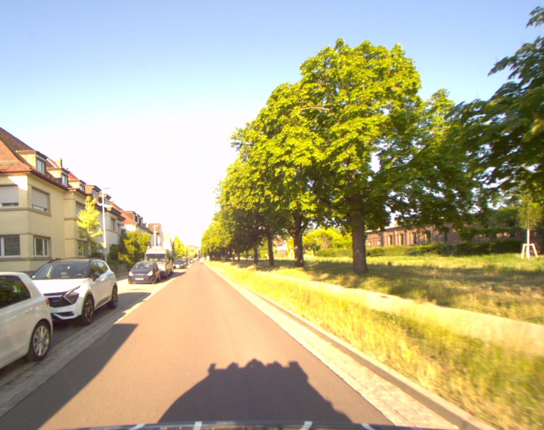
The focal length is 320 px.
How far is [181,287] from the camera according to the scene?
1753cm

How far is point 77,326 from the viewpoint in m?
6.31

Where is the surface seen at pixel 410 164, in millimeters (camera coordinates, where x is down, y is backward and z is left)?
(-1848, -14672, -5101)

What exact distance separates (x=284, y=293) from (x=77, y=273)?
6640 millimetres

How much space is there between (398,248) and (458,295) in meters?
54.1

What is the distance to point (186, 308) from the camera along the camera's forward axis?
990 cm

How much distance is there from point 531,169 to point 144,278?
17.3m

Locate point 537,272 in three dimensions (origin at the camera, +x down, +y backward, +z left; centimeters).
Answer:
(236, -1491, -980)

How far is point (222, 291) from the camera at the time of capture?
14.0m

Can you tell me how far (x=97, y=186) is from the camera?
31.9 metres

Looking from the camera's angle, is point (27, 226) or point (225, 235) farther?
point (225, 235)

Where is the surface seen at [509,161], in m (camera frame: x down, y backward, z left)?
(-1.15, -9.39, -5.35)

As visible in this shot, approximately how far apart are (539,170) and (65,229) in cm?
2487

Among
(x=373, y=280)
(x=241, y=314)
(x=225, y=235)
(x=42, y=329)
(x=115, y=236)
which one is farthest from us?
(x=225, y=235)

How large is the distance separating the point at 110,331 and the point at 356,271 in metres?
13.2

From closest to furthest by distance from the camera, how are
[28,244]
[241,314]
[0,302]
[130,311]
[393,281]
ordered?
[0,302] < [241,314] < [130,311] < [393,281] < [28,244]

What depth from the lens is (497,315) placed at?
24.3 feet

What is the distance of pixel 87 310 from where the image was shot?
22.4ft

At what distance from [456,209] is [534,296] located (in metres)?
6.87

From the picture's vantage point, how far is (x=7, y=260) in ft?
54.5

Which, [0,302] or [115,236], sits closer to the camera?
[0,302]

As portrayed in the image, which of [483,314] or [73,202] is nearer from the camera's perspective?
[483,314]

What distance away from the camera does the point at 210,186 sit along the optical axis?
36.3 meters
